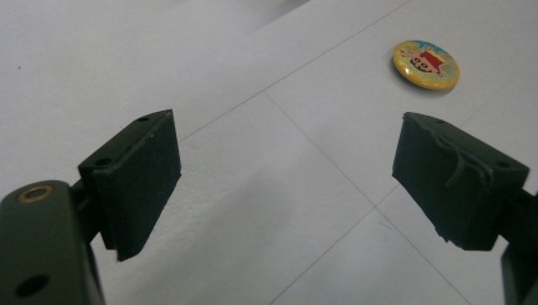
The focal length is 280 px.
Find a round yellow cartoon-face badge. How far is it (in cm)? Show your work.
Position in the image: (424, 64)
Edge pixels: (394, 49), (457, 80)
Size in the image = √((457 − 394)² + (80 − 49)²) = 70 px
Physical size ≈ 4.3 cm
Depth = focal length × physical size / size in the image = 280 × 4.3 / 70 = 17.2 cm
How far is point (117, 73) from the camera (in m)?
0.17
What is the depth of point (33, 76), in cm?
17.1
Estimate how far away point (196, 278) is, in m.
0.12
